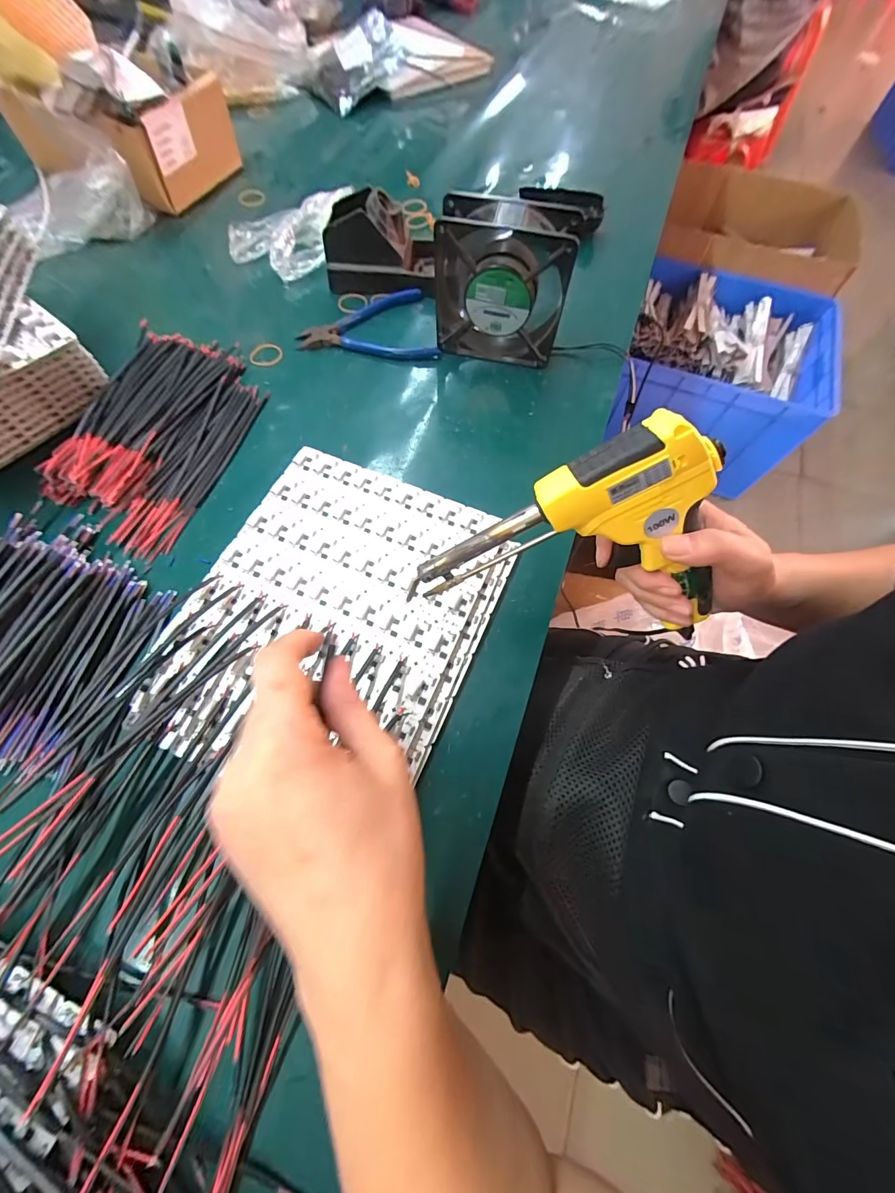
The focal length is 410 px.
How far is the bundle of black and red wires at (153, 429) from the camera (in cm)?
37.1
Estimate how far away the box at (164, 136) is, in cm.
51.6
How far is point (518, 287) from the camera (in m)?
0.355
